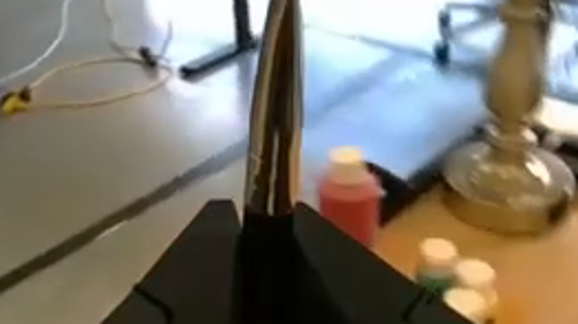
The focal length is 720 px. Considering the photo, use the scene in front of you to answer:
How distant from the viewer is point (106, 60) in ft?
10.862

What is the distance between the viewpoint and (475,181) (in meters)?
0.789

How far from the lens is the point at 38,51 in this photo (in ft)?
11.320

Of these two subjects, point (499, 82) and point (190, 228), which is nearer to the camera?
point (190, 228)

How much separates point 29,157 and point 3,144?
187 mm

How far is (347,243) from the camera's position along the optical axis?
0.092 m

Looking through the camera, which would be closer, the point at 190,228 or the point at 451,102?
the point at 190,228

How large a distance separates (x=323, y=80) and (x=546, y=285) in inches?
94.57

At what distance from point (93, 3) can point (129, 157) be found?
6.052 ft

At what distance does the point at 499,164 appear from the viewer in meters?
0.784

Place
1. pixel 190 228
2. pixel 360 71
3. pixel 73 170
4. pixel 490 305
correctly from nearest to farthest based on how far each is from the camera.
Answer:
pixel 190 228
pixel 490 305
pixel 73 170
pixel 360 71

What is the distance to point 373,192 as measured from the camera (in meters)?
0.606

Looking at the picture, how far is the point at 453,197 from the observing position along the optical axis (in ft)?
2.619

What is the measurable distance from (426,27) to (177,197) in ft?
5.615

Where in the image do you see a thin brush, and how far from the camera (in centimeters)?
(270, 82), 9.8 centimeters

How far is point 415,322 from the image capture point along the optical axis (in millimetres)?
72

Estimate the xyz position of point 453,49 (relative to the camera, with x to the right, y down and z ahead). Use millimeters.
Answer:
(714, -504, 3271)

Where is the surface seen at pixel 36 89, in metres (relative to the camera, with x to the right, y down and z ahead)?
(-1.133, -0.324, 3.071)
